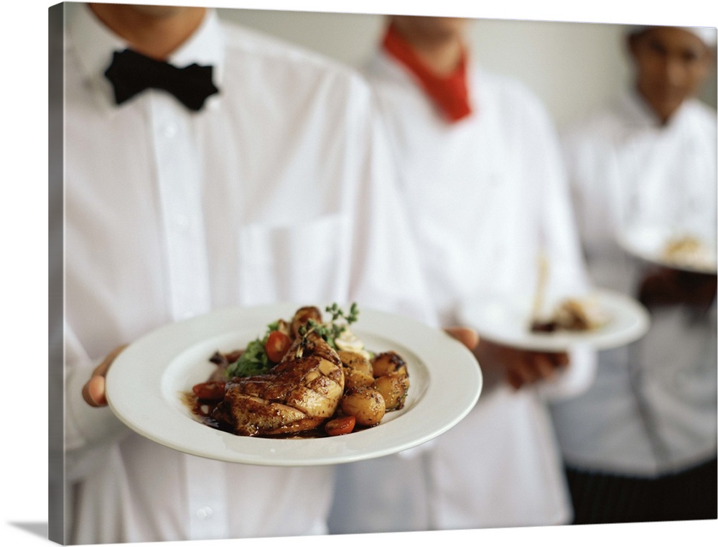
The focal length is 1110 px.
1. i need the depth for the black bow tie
roughly 1.1 metres
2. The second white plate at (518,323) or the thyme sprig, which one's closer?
the thyme sprig
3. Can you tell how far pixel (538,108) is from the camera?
roughly 1.5 metres
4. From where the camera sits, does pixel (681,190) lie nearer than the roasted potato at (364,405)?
nope
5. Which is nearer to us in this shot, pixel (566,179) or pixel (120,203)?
pixel (120,203)
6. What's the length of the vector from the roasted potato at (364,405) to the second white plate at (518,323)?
roughly 0.6 metres
